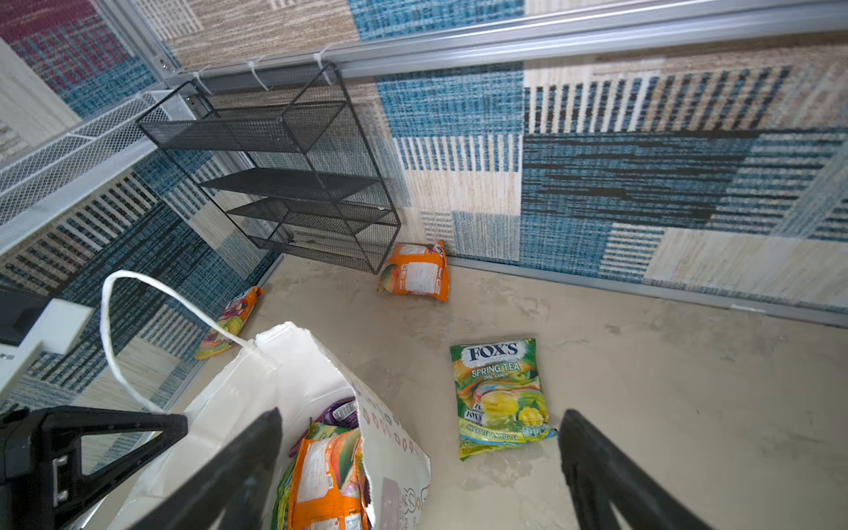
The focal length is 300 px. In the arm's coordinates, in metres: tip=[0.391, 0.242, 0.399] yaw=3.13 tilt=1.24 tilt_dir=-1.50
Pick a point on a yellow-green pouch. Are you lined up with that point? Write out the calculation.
Yellow-green pouch: at (500, 394)
Where the gripper would land, going straight down: (487, 529)
Gap right in the image ≈ 0.041 m
Gap up in the image ≈ 0.134 m
Image right, in the arm's axes = (cos(yaw), sin(yaw)) = (cos(3.13), sin(3.13)) = (-1.000, 0.012)
Image up, in the arm's axes = (-sin(yaw), cos(yaw)) = (-0.012, -1.000)
Move = gap right × image right + gap up × image up = 0.041 × (-1.000, 0.012) + 0.134 × (-0.012, -1.000) = (-0.043, -0.134) m
Target = tip + move = (0.391, 0.242) + (-0.043, -0.134) = (0.348, 0.108) m
Length of the move = √((-0.043)² + (-0.134)²) = 0.141 m
Lined up (within 0.02 m)? 0.141 ≥ 0.02, so no
